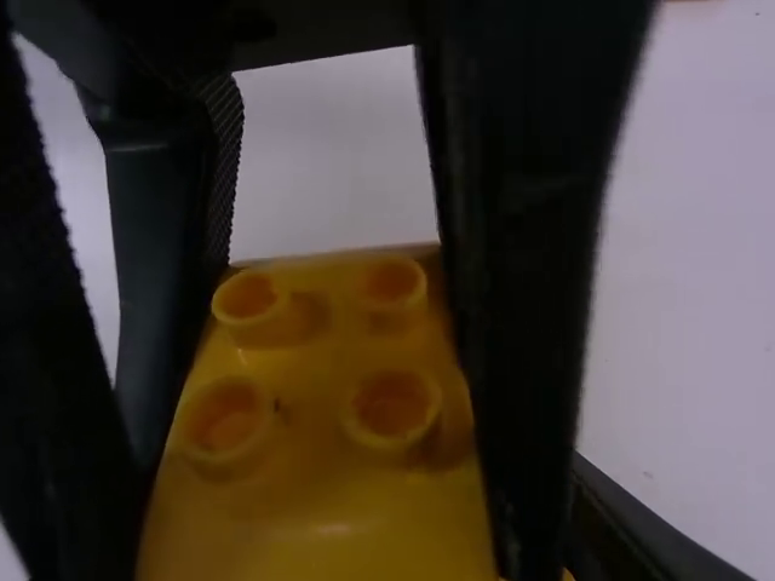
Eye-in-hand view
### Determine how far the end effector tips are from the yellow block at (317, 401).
That's about 1.7 in.

